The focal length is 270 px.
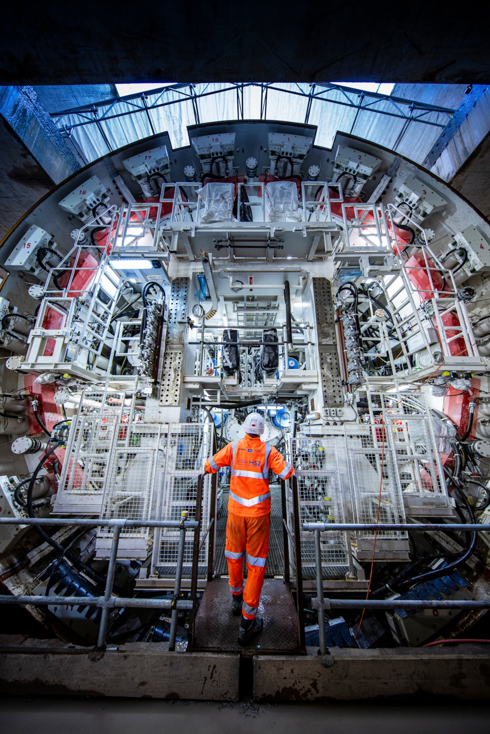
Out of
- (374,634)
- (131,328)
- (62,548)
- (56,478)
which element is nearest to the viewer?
(374,634)

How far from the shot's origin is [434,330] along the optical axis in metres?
5.02

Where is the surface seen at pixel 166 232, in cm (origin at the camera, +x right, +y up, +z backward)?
(-157, 268, -538)

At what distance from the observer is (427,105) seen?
21.6ft

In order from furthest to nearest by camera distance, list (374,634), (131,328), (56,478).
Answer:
(131,328)
(56,478)
(374,634)

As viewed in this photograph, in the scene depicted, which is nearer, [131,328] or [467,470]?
[467,470]

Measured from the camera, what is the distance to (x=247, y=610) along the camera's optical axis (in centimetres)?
213

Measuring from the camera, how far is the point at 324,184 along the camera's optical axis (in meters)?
5.62

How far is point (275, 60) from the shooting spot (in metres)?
2.64

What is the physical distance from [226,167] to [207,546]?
7.71 metres

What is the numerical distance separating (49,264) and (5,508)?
4.87 metres

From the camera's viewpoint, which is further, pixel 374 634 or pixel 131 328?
pixel 131 328

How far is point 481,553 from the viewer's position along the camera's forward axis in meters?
4.58

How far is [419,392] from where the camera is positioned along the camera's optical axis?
5633 mm

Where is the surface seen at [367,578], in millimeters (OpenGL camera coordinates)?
(1915, -3319, -4230)

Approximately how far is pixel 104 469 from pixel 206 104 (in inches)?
398

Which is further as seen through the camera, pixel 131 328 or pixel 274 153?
pixel 131 328

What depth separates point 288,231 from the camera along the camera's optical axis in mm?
5301

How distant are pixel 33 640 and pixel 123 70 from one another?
209 inches

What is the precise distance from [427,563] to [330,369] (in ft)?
11.9

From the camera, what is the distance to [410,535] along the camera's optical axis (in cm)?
522

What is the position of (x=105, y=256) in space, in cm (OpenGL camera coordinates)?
(-283, 224, -547)

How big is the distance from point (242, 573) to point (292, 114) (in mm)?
11169
